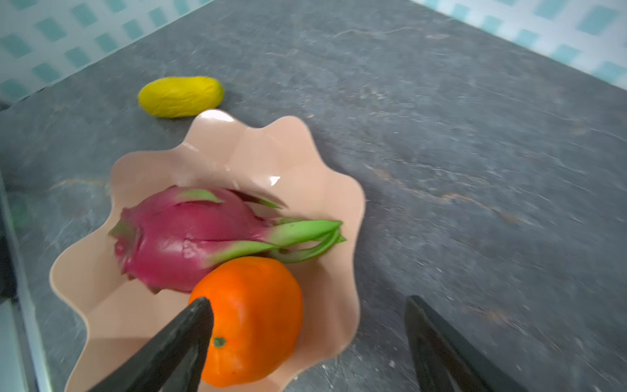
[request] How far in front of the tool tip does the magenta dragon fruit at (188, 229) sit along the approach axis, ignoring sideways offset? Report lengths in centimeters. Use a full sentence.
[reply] The axial distance from the jaws to the magenta dragon fruit at (188, 229) is 7.1 cm.
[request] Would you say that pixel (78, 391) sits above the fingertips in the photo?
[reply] No.
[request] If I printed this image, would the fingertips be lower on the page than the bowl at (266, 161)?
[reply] Yes.
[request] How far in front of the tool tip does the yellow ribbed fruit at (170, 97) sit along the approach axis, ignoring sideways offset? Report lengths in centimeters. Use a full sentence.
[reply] The axial distance from the jaws to the yellow ribbed fruit at (170, 97) is 26.1 cm.
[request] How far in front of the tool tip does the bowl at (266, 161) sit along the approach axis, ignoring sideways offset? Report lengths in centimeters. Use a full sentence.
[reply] The axial distance from the jaws to the bowl at (266, 161) is 17.3 cm.
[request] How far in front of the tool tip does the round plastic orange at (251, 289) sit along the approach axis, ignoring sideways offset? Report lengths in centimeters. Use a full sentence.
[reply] The axial distance from the jaws to the round plastic orange at (251, 289) is 3.2 cm.
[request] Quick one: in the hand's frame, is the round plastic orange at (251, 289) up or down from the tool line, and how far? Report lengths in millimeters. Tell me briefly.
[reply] It's 25 mm down in the gripper's frame.
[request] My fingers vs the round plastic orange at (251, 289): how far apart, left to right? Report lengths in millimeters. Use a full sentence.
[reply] The left/right gap between the gripper fingers and the round plastic orange at (251, 289) measures 33 mm left.
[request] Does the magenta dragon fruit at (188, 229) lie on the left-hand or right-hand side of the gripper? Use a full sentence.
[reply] In this image, the magenta dragon fruit at (188, 229) sits on the gripper's left.
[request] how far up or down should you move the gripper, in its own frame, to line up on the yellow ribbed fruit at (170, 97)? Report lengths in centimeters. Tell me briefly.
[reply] Shift 5.5 cm up.
